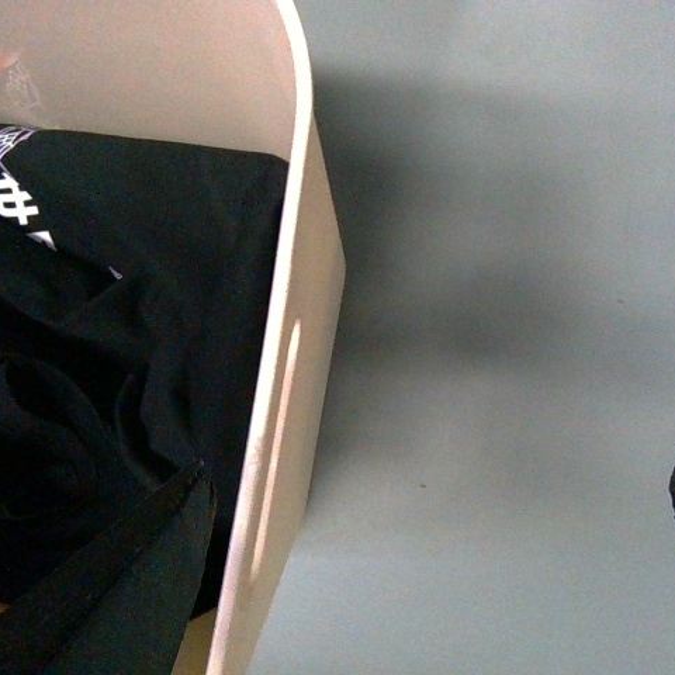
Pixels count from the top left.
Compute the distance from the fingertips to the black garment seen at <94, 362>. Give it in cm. 24.5 cm
